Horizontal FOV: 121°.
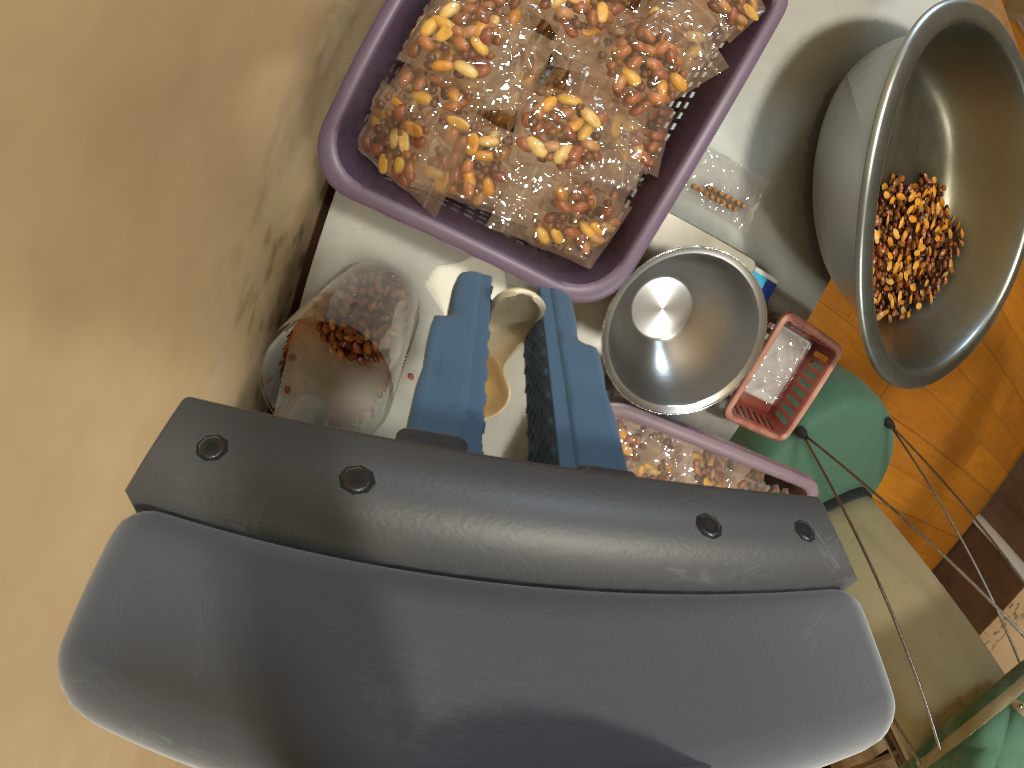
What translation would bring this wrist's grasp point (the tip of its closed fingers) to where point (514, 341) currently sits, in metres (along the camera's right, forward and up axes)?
(0.002, 0.006, -0.010)

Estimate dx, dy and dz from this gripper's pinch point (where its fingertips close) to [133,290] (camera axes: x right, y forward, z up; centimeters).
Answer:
(-17.9, 2.8, 2.0)

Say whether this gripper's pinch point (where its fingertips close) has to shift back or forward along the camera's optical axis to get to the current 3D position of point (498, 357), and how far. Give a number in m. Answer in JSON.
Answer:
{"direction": "forward", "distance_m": 0.041}

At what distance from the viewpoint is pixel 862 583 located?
870 mm

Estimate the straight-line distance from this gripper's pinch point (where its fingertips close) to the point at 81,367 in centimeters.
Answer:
18.7

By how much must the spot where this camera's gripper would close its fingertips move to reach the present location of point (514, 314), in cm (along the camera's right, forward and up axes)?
(0.2, -1.4, -0.4)

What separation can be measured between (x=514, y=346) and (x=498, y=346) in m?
0.01

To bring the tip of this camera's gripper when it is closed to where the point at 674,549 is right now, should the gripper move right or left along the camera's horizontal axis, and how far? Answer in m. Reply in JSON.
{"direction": "right", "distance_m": 0.023}

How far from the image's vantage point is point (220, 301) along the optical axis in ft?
0.97

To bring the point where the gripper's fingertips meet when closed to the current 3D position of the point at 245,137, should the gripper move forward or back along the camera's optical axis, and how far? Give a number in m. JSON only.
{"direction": "forward", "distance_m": 0.077}

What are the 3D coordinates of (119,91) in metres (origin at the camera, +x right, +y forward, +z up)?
(-0.139, 0.109, 0.103)

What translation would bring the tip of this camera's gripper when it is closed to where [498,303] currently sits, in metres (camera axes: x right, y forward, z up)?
(-0.002, -0.024, -0.003)

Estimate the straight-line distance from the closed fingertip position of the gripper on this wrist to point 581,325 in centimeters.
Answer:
30.2

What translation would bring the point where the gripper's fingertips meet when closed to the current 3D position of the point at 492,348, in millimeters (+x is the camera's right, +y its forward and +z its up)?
(-6, 30, -11)

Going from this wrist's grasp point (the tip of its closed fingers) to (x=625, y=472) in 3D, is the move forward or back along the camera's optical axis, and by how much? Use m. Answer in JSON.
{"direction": "back", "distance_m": 0.063}

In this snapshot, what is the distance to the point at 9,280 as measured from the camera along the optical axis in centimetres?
9.3

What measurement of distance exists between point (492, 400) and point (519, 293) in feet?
0.48

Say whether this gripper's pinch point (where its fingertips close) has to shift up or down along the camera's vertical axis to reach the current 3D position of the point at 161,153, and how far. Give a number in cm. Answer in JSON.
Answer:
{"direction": "up", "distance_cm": 7.6}

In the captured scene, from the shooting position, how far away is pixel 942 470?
1437 mm
